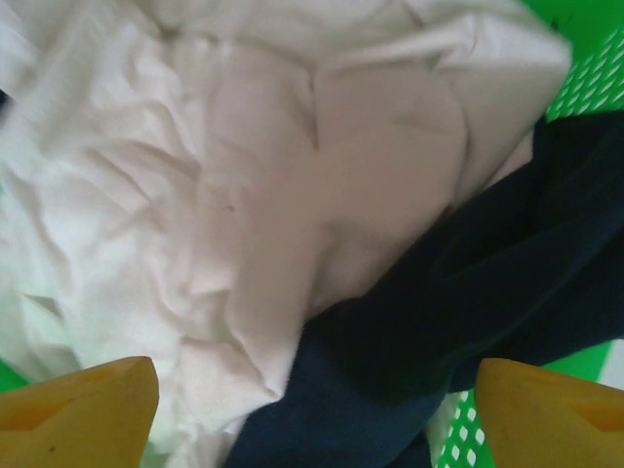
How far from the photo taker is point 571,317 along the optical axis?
0.107m

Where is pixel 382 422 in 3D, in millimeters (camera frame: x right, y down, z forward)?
(23, 59, 122)

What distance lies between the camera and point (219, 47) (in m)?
0.173

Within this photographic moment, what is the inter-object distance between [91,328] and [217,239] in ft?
0.221

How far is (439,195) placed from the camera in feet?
0.440

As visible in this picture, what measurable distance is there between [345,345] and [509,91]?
117mm

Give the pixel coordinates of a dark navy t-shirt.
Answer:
[468, 292]

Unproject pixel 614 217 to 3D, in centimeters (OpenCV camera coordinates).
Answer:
(7.9, -0.5, 9.9)

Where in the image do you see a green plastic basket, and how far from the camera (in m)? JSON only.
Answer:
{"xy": [585, 49], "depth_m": 0.177}

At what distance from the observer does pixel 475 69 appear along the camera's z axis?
0.160 m

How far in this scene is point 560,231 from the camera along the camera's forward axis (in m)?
0.100

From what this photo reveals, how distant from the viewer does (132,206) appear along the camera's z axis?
17.1 cm

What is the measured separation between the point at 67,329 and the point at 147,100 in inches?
4.14

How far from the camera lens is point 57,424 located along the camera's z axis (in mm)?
62

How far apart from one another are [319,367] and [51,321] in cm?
11.8

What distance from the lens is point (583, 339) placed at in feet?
0.344

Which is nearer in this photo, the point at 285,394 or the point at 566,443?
the point at 566,443

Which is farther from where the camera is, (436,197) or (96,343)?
(96,343)

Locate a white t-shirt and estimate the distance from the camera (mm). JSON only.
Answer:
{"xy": [195, 195], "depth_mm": 155}
